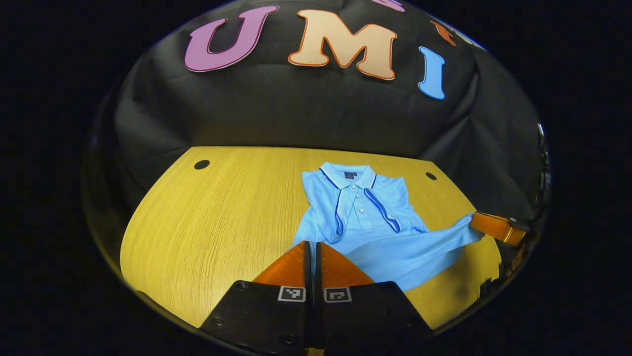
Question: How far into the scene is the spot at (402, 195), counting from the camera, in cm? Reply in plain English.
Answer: The spot at (402, 195) lies at roughly 37.9 centimeters from the camera.

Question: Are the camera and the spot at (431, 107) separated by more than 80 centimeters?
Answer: No.

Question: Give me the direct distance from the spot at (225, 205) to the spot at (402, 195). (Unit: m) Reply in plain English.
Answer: The direct distance between the spot at (225, 205) and the spot at (402, 195) works out to 0.436 meters.

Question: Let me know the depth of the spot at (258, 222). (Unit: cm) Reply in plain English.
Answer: The distance between the lens and the spot at (258, 222) is 28.0 centimeters.

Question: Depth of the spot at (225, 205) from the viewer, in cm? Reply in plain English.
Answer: The spot at (225, 205) appears at a camera distance of 29.6 centimeters.

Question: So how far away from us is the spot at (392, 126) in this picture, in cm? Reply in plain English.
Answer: The distance from the camera to the spot at (392, 126) is 50.3 centimeters.

